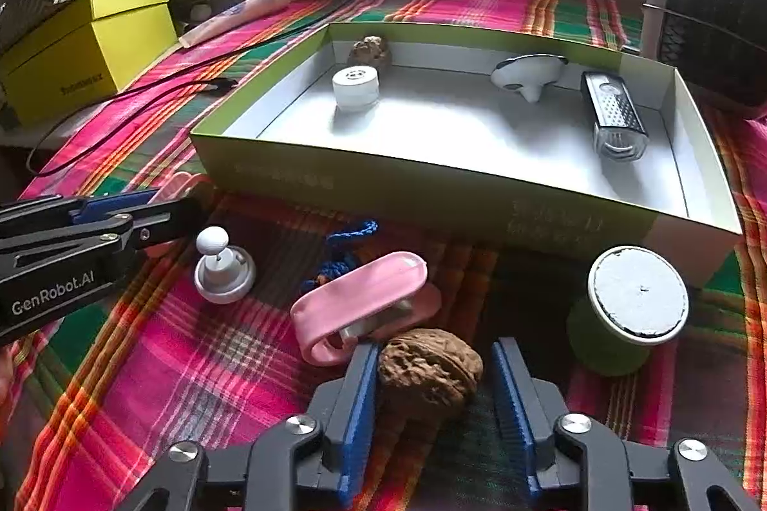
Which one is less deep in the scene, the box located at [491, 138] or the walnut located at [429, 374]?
walnut
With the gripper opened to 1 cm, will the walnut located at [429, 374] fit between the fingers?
no
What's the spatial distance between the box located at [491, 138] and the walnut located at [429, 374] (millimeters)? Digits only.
138
